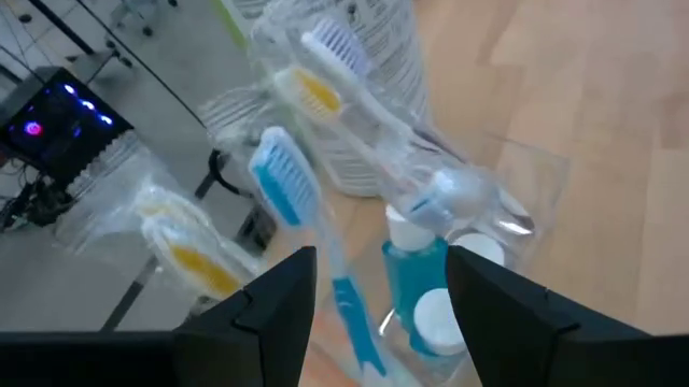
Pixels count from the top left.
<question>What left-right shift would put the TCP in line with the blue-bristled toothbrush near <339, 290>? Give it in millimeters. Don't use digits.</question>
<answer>thirteen millimetres to the left</answer>
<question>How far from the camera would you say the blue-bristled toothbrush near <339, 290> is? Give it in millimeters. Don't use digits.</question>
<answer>one hundred forty millimetres</answer>
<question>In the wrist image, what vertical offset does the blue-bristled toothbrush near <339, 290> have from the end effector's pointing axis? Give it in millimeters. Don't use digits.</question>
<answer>twenty-eight millimetres down</answer>
